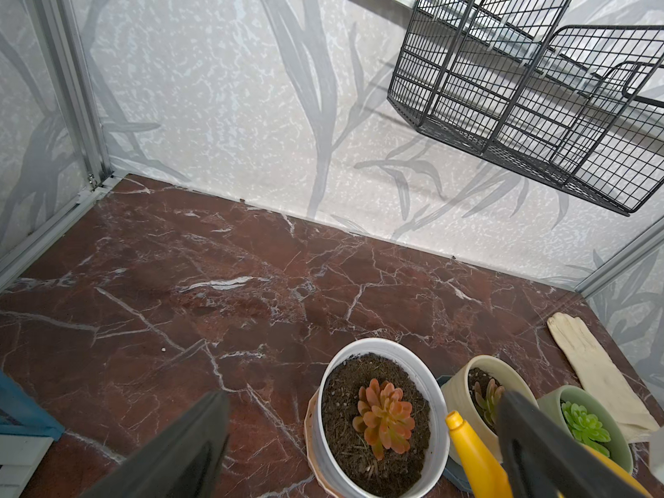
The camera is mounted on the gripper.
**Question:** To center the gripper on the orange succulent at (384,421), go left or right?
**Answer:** right

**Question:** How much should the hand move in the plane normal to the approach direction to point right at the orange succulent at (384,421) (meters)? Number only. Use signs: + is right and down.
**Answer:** [0.023, 0.164]

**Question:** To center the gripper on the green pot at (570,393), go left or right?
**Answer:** right

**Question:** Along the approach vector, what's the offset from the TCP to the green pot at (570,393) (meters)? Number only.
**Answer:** 0.202

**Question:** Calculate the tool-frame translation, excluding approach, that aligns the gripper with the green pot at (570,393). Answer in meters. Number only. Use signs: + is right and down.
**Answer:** [0.297, 0.261]

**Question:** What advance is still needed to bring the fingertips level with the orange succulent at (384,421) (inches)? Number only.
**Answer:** 4.0

